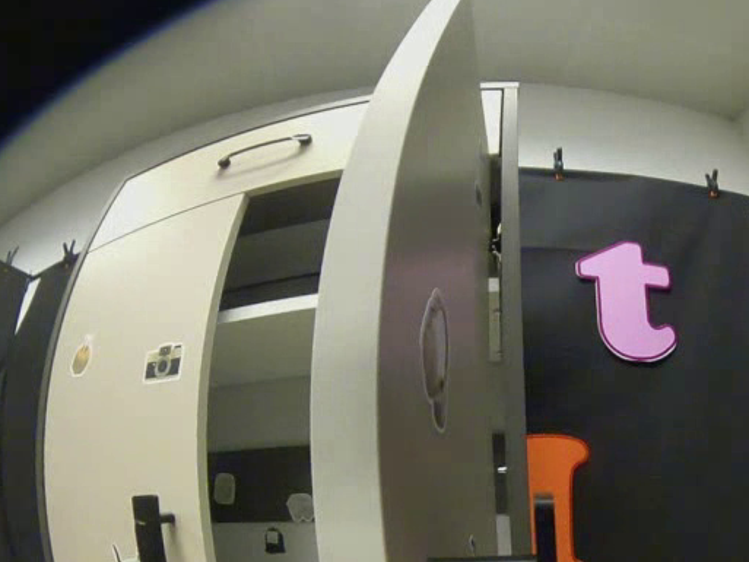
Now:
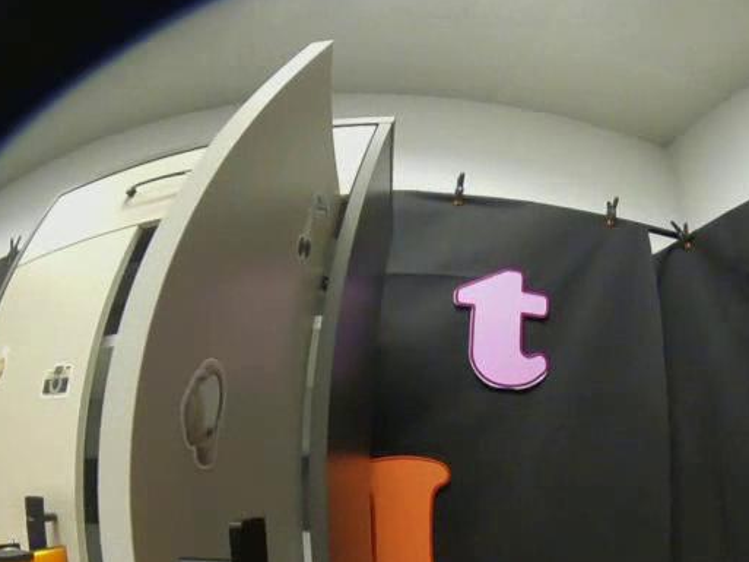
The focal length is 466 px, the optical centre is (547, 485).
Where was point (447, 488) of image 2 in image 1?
[585, 466]
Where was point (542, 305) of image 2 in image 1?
[664, 277]
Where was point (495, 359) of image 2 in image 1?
[625, 332]
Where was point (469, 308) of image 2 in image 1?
[593, 281]
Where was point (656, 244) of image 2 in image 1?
out of view
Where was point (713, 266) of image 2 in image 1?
out of view
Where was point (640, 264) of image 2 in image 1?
out of view
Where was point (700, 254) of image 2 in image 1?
out of view
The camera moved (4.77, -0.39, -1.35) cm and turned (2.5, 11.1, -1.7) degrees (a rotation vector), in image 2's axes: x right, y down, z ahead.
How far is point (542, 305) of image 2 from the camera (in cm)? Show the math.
Match in image 1: (664, 277)
Lens distortion: too large to triangulate
Depth ≈ 46.8 cm
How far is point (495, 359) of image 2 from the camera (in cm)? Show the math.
Match in image 1: (625, 332)
Lens distortion: too large to triangulate
Depth ≈ 44.0 cm
